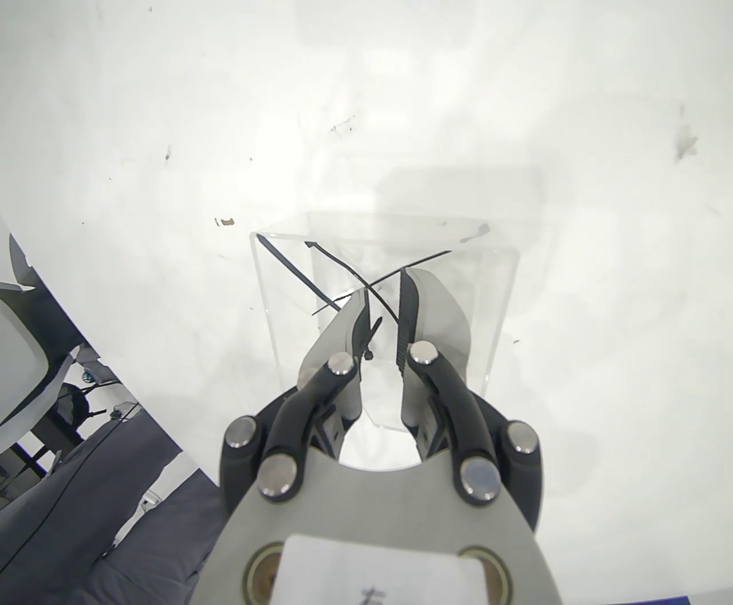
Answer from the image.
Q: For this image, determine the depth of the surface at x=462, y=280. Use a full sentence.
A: The z-distance from the camera to the surface at x=462, y=280 is 132 millimeters.
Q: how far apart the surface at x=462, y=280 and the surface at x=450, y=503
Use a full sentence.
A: Between the surface at x=462, y=280 and the surface at x=450, y=503, the distance is 97 millimeters.
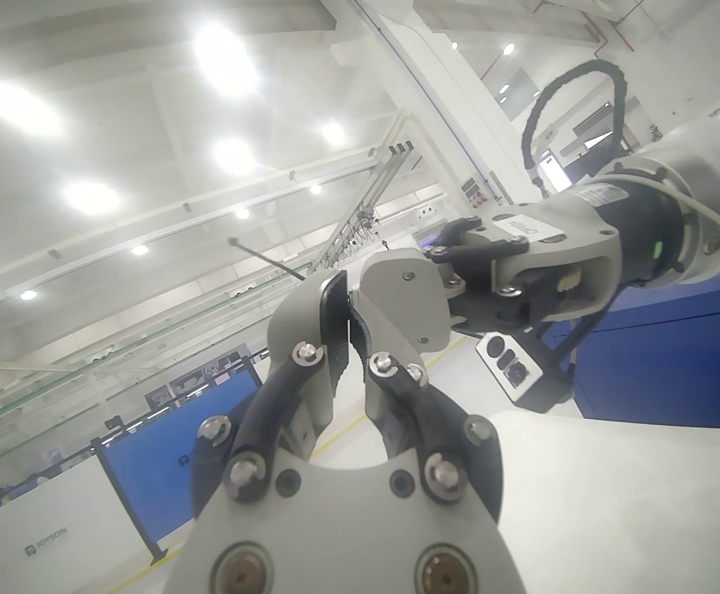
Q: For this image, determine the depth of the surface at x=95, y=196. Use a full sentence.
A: The z-distance from the camera to the surface at x=95, y=196 is 3729 millimeters.
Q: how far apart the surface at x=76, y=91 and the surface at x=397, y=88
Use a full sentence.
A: Between the surface at x=76, y=91 and the surface at x=397, y=88, the distance is 4405 millimeters.
